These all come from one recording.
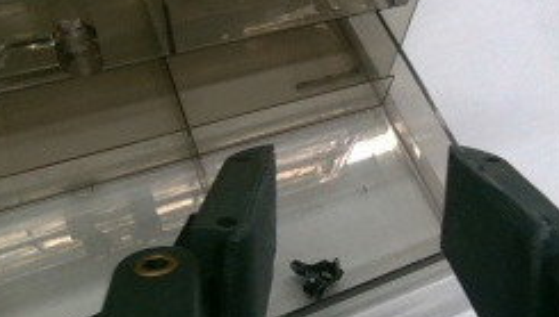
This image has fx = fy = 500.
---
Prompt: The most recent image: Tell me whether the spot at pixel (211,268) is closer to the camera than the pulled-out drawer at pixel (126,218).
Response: Yes.

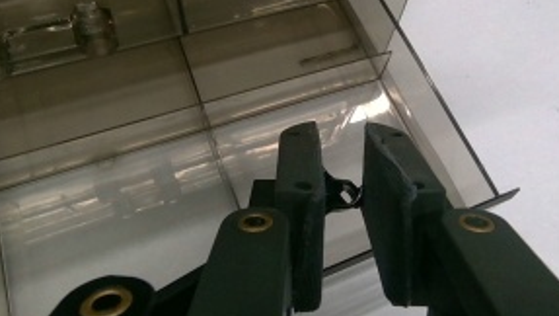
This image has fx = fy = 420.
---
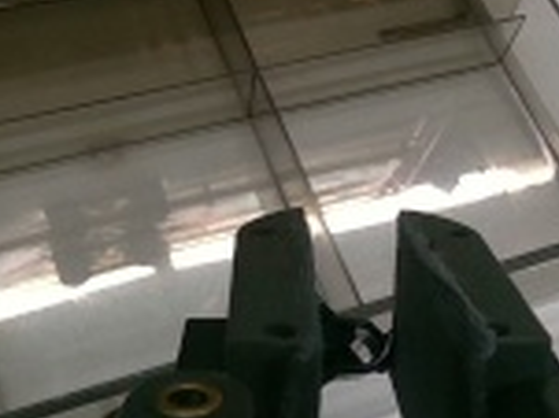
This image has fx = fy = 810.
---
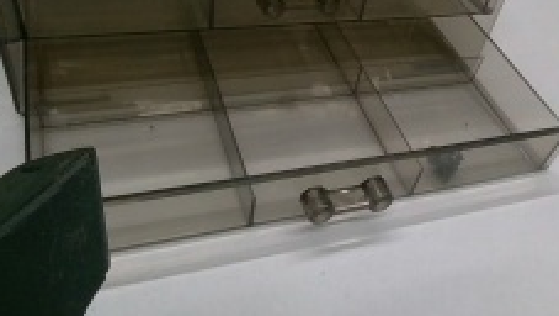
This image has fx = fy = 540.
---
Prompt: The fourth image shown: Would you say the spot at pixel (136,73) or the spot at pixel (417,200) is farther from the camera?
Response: The spot at pixel (136,73).

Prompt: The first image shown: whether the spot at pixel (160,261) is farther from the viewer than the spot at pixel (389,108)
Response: No.

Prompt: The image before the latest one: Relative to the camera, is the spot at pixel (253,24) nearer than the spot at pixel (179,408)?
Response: No.

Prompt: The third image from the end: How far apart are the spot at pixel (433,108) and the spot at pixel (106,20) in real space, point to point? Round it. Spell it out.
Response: Twelve centimetres.

